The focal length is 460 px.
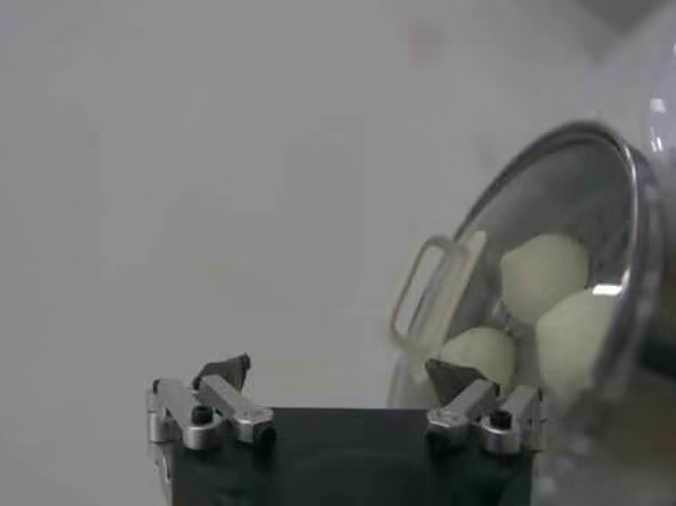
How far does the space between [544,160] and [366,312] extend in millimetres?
329

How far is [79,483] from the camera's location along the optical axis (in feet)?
1.761

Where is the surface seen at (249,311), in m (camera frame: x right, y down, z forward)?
(-0.123, 0.081, 0.625)

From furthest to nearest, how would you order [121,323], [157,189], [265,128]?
[265,128]
[157,189]
[121,323]

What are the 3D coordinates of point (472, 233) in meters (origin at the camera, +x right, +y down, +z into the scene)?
(0.135, -0.020, 0.462)

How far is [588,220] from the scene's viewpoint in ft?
1.263

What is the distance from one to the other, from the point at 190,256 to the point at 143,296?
0.083 metres

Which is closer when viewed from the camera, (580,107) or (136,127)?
(136,127)

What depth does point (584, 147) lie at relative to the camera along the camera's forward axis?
373 millimetres

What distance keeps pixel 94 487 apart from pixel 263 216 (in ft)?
1.352

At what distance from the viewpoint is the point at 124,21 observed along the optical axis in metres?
0.704

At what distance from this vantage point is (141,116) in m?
0.669

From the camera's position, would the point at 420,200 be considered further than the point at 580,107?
No

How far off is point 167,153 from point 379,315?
0.391 meters

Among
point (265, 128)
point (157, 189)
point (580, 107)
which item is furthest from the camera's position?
point (580, 107)

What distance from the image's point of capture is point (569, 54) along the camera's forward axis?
0.855 metres

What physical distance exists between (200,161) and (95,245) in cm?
18.9

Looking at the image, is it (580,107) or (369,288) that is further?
(580,107)

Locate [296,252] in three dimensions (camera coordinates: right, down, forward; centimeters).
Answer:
(-6.1, -0.1, 66.0)

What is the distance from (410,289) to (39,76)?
636 mm

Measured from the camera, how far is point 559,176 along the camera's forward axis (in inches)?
15.79

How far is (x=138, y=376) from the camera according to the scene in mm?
580

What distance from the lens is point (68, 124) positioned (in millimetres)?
645
